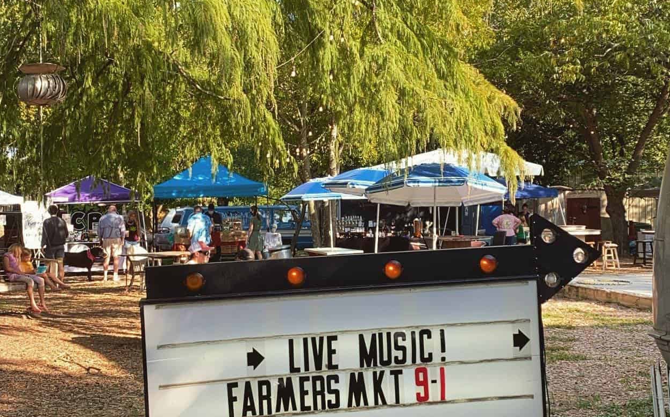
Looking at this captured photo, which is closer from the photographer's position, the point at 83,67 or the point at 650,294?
the point at 83,67

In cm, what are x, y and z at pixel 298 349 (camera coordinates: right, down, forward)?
(-15, 58, 361)

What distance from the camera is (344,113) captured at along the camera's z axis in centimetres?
762

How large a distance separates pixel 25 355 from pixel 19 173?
3.03m

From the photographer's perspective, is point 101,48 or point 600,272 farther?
point 600,272

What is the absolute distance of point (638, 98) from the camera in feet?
86.1

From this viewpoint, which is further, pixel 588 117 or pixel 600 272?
pixel 588 117

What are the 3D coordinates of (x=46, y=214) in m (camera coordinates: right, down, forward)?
(-10.20, 0.22, 30.95)

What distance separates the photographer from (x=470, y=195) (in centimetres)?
1688

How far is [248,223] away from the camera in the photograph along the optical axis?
1218 inches

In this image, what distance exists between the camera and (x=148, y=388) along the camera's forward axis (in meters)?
3.47

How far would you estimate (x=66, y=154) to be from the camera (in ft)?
36.9

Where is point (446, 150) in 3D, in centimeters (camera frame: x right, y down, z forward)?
(98, -51, 765)

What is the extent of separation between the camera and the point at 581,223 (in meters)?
33.0

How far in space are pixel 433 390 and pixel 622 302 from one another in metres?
11.0

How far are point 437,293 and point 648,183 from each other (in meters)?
23.1

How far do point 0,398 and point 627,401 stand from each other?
5077 millimetres

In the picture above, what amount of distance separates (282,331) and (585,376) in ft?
15.9

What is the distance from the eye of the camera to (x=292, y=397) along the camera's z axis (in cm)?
358

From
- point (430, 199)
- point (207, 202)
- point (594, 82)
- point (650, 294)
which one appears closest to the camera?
point (650, 294)

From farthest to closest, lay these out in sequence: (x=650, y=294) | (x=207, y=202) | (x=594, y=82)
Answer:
(x=207, y=202) → (x=594, y=82) → (x=650, y=294)

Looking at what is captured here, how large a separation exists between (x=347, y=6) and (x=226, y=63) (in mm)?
1874

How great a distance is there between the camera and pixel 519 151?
30659mm
